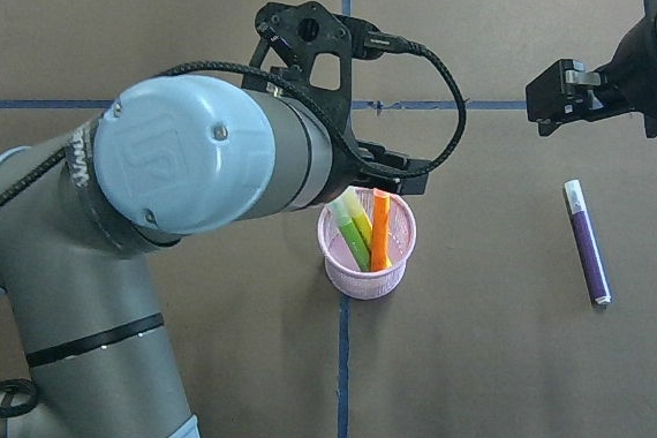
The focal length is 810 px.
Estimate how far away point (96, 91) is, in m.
0.901
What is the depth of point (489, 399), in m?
0.787
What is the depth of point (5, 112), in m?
0.891
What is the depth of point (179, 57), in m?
0.920
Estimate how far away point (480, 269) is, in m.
0.830
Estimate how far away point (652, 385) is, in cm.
79.1
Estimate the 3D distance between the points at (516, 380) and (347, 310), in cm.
18.1
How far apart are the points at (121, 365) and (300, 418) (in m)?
0.381
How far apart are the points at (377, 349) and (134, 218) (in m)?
0.454
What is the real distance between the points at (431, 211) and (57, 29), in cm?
48.0
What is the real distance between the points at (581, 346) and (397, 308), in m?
0.188
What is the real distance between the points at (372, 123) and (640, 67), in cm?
41.4
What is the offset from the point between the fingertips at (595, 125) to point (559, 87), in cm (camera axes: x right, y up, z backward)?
-5.4, 1.7, 10.4
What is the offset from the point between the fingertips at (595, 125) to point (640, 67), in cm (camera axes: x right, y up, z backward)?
-1.6, 2.2, 15.3
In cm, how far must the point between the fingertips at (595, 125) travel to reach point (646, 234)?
23.7
